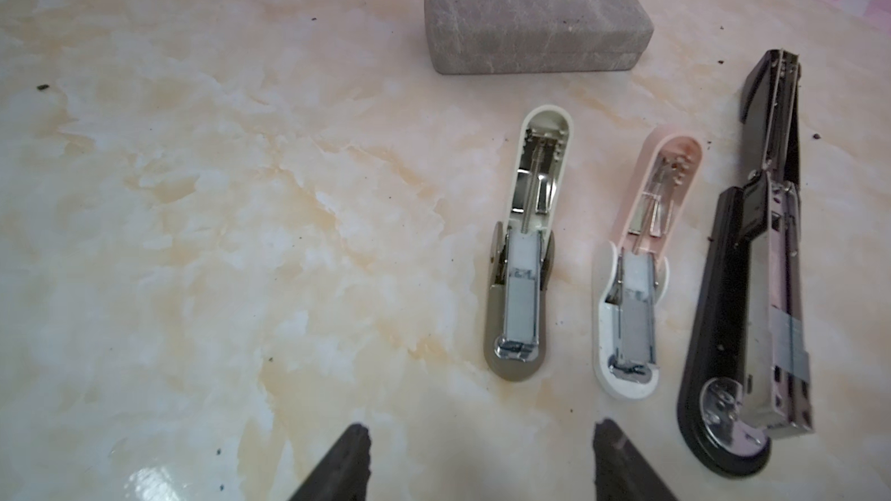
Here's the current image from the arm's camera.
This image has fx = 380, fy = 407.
(1) Quick check: fingertips to the long black stapler @ <763, 297>, along the approach axis, how far? (in mm) Number only.
Solution: 75
(2) How far is the long black stapler @ <763, 297> displaced sideways from the gripper fingers? (in mm) Number only. Positive means right.
Solution: 129
